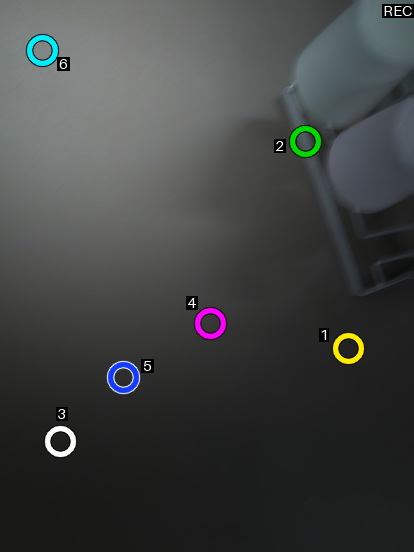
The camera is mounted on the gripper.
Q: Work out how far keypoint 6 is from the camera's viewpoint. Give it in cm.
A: Around 38.8cm
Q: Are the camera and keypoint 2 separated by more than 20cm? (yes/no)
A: Yes
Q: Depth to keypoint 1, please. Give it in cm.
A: Around 43.3cm
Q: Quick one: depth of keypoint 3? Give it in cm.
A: Around 39.2cm
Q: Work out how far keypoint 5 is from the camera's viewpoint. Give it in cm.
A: Around 40.0cm
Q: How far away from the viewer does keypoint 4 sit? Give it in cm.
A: Around 41.2cm
